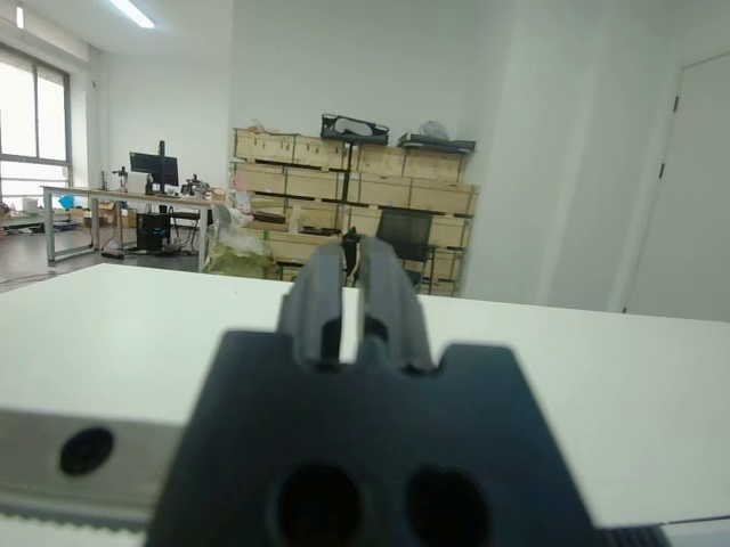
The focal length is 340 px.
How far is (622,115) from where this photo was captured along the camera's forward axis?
199.1 centimetres

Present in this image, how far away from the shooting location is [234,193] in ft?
8.772

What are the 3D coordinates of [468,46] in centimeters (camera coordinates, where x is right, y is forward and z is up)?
(95.9, 260.9, 178.7)

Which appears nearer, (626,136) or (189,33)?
(626,136)

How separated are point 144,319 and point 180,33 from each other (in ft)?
13.529

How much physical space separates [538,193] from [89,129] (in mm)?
4654

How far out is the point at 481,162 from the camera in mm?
2258

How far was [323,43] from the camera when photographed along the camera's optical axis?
2.655 m

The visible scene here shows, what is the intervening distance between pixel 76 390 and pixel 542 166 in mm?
2489

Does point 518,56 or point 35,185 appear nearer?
point 518,56

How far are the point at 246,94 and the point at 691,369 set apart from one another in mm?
3093

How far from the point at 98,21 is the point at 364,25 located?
279.8 centimetres

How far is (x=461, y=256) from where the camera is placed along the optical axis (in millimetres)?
2471

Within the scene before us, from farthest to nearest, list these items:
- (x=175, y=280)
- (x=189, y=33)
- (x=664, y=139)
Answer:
1. (x=189, y=33)
2. (x=664, y=139)
3. (x=175, y=280)

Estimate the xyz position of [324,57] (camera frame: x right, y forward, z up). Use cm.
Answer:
(-16.2, 267.2, 173.3)

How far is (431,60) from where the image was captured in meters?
2.641

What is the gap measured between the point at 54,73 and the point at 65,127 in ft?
2.061

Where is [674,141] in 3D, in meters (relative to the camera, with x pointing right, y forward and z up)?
(1.814, 1.799, 0.735)

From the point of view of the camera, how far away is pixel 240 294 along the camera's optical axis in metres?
0.623

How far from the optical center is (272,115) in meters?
2.774

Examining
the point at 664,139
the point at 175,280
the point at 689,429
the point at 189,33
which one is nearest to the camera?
the point at 689,429

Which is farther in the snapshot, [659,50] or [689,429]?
[659,50]

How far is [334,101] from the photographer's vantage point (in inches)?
107.30
